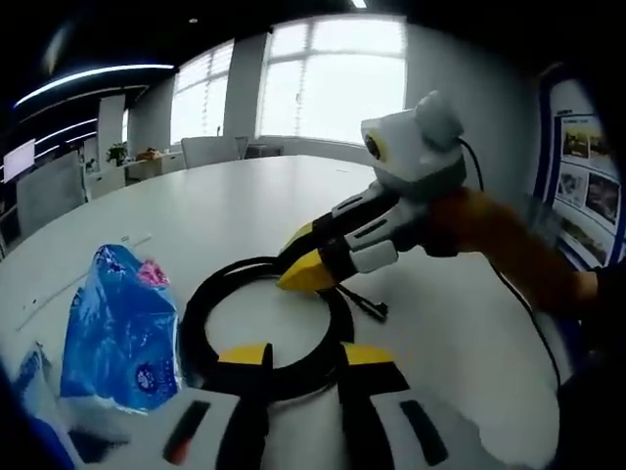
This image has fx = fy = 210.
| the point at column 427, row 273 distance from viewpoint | 238 mm |
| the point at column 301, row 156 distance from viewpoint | 1432 mm |
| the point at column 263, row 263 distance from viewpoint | 213 mm |
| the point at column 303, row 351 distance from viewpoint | 135 mm |
